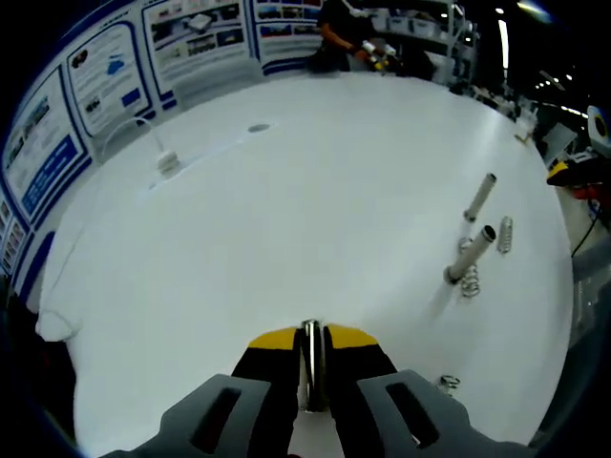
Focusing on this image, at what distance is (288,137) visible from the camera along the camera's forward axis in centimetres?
29.1

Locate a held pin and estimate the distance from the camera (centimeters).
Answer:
(310,367), 9.4 centimeters

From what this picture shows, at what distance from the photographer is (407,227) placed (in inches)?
6.57

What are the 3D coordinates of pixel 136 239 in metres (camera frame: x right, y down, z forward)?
(-0.209, 0.007, 0.181)

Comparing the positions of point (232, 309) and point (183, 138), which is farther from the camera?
point (183, 138)

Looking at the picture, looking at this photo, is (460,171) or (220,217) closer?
(220,217)

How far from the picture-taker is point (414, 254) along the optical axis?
15.0cm

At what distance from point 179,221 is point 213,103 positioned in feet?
2.165

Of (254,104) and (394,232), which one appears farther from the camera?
(254,104)

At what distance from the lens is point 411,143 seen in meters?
0.270

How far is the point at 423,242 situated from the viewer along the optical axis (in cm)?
15.6

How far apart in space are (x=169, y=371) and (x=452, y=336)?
0.683 feet

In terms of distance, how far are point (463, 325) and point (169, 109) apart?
2135 millimetres

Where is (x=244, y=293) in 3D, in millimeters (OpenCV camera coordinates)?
(-47, 44, 140)

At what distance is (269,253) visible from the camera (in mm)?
161

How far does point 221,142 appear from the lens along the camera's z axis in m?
0.309

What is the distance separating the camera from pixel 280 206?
0.634 ft

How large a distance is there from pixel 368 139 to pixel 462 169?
6.03 inches
